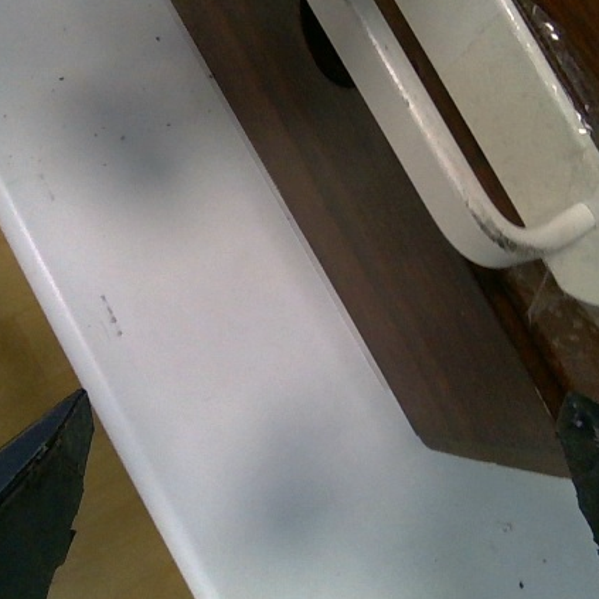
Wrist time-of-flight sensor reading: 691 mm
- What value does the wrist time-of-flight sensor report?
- 691 mm
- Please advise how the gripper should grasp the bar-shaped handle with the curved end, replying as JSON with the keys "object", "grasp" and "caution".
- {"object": "bar-shaped handle", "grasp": "Close the fingers across the straight section of the bar, with one finger in the gap behind it.", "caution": "Avoid striking the surface behind the bar, and pull gently."}
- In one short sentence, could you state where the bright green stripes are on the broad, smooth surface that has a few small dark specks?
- That surface has no green stripes, as it is a plain whitish colour apart from marks and shading.
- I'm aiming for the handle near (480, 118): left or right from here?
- From what I can see, right.
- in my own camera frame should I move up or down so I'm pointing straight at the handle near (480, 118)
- Go up.
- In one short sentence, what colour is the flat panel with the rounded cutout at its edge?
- The panel is dark brown.
